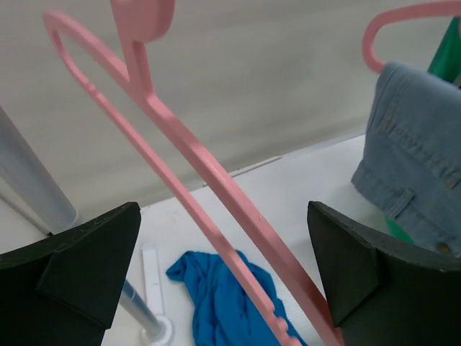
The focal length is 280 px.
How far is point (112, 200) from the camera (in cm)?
70.5
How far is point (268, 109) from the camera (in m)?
0.669
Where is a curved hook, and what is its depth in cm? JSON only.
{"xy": [382, 18], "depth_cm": 37.8}
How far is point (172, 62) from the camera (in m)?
0.494
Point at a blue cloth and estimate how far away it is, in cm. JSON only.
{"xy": [408, 171], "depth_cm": 37.1}
